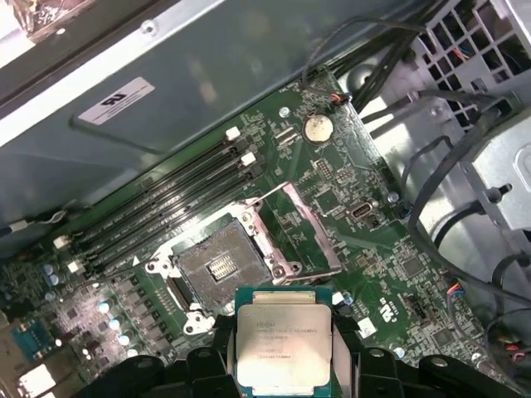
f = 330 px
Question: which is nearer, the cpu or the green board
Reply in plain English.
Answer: The cpu, I think.

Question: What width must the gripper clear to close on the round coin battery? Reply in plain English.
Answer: 2.3 centimetres

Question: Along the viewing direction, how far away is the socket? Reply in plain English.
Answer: Maybe 24.8 centimetres.

